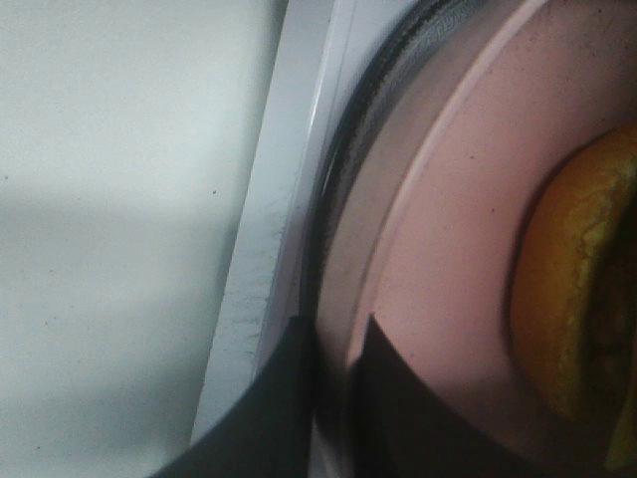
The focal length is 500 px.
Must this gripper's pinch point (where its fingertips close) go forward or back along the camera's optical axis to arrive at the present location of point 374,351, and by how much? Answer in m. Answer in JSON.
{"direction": "back", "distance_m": 0.029}

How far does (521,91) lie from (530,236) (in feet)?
0.140

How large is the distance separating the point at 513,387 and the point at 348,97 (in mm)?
101

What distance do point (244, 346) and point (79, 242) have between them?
0.067m

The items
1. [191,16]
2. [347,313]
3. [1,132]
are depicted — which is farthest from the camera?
[191,16]

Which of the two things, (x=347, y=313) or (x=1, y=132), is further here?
(x=1, y=132)

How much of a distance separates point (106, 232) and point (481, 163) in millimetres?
126

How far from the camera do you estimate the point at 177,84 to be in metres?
0.178

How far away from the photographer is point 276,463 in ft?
0.204

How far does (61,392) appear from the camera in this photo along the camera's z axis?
18.0cm

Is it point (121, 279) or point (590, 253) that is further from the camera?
point (121, 279)

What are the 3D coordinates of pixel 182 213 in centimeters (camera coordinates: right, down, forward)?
(-5.2, -0.3, 18.9)

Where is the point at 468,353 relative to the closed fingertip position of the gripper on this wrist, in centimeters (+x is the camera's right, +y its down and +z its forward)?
(4.1, 0.6, 2.0)

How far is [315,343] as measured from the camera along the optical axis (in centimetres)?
10.0

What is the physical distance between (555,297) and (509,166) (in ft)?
0.124

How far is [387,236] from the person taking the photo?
0.086 meters

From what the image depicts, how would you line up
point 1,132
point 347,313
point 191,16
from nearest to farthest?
point 347,313 < point 1,132 < point 191,16

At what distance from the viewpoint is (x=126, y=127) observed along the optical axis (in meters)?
0.171

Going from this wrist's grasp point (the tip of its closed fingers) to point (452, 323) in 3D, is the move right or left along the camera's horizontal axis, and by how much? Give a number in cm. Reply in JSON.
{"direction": "right", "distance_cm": 3.6}

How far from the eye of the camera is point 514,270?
14.6 cm

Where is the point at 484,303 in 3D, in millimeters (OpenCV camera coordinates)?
(47, 23, 142)

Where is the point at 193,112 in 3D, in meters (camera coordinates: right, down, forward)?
(-0.046, -0.040, 0.183)

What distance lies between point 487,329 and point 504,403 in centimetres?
2.4

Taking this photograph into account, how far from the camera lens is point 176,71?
0.177 metres

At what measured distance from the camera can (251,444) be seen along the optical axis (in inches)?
2.59

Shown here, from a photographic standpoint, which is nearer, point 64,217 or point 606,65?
point 606,65

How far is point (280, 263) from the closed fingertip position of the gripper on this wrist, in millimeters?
41
